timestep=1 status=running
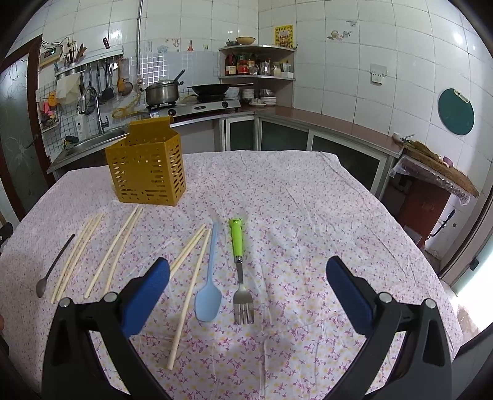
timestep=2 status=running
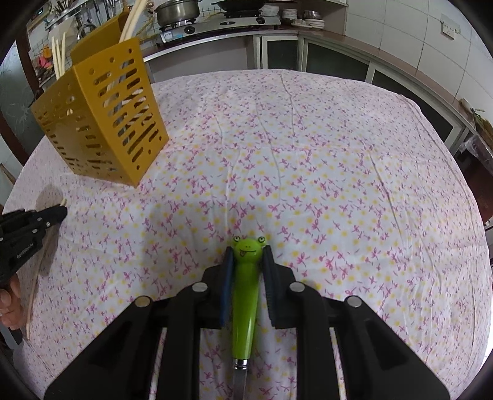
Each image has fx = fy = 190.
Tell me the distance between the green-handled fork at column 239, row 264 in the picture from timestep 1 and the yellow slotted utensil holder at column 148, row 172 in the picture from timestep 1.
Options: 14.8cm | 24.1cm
24.1cm
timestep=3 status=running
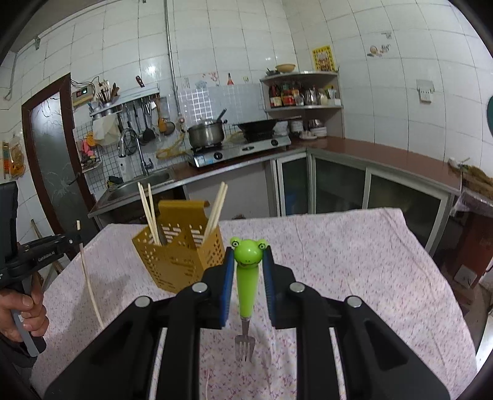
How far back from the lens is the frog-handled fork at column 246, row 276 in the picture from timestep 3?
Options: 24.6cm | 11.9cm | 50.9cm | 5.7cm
11.9cm
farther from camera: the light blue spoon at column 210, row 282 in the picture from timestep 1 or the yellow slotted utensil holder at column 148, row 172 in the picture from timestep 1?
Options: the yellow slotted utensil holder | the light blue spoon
the yellow slotted utensil holder
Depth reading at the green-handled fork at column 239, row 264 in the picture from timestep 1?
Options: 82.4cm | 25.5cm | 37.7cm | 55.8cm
25.5cm
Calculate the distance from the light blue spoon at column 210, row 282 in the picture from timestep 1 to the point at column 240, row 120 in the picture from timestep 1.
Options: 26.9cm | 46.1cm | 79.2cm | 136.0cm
136.0cm
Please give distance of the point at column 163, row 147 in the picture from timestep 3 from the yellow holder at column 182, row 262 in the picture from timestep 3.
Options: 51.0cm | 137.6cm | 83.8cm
137.6cm
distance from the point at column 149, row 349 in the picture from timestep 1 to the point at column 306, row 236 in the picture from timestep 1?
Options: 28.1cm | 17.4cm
28.1cm
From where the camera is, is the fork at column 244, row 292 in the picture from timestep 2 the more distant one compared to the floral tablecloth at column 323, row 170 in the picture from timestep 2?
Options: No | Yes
No
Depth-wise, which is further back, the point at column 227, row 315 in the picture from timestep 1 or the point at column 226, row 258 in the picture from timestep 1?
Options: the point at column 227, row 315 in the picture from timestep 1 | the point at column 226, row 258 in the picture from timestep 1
the point at column 226, row 258 in the picture from timestep 1
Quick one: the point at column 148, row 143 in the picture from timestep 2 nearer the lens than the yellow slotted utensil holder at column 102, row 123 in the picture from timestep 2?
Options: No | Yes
No
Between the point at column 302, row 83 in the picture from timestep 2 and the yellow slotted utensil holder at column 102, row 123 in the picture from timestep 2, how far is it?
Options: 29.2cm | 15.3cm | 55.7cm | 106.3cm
29.2cm
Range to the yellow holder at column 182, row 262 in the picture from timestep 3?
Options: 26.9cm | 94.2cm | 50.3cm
26.9cm
